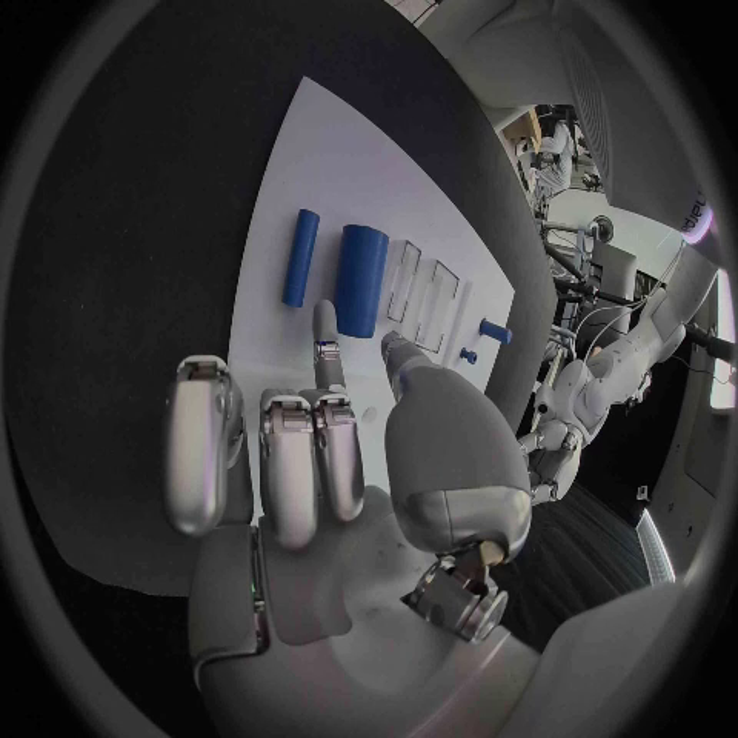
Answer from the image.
the point at (448, 209) depth estimate: 0.185 m
the point at (275, 255) camera distance: 0.124 m
closer to viewer the point at (478, 371) vs the point at (272, 196): the point at (272, 196)
larger camera distance the point at (440, 171) or the point at (334, 257): the point at (440, 171)
